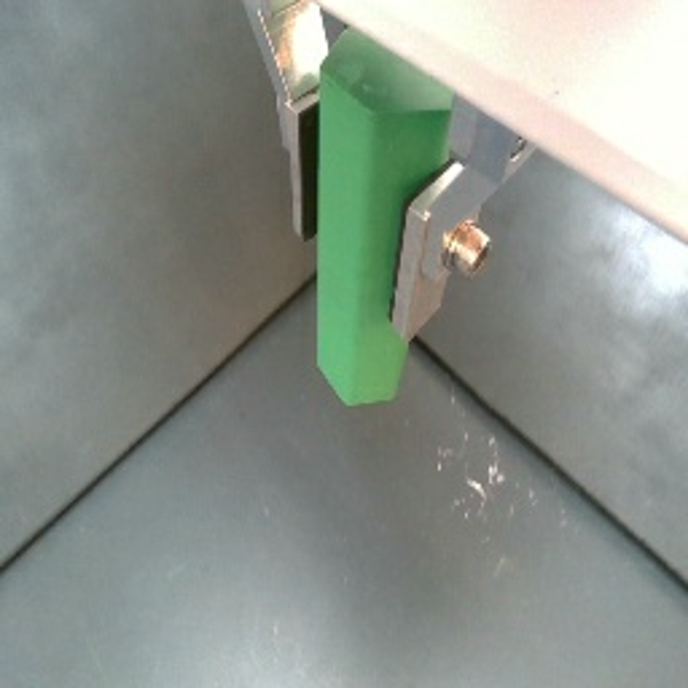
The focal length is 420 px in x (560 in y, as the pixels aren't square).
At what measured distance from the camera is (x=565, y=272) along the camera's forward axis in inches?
10.53

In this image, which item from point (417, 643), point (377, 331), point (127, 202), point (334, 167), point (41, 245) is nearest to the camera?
point (334, 167)

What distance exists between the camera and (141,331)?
0.280 m

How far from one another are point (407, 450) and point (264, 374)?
111 millimetres

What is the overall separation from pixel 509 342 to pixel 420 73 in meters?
0.192

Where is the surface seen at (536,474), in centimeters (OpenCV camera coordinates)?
(13.1, 6.3, 27.4)

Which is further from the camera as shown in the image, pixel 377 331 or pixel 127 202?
pixel 127 202

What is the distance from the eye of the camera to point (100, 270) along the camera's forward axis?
0.265 meters

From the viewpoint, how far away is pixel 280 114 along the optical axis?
142 mm

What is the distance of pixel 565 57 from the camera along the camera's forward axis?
0.210 ft

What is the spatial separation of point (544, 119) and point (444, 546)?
225 mm

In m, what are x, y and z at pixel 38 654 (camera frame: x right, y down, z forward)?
(-0.162, 0.126, 0.228)

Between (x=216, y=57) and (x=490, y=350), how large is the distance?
250 mm

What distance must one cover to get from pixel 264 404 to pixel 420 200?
20.5 centimetres

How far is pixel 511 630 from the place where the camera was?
0.758ft

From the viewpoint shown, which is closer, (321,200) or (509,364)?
(321,200)

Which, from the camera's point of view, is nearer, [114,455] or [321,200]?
[321,200]

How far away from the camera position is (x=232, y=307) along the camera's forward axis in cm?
31.4

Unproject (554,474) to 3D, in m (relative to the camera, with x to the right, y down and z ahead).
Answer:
(0.143, 0.062, 0.273)

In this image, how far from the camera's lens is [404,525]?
26.0 centimetres

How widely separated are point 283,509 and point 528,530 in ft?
0.497

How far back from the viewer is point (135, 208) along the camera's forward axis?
0.903ft

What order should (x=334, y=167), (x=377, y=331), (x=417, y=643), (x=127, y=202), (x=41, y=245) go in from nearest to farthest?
(x=334, y=167) → (x=377, y=331) → (x=417, y=643) → (x=41, y=245) → (x=127, y=202)
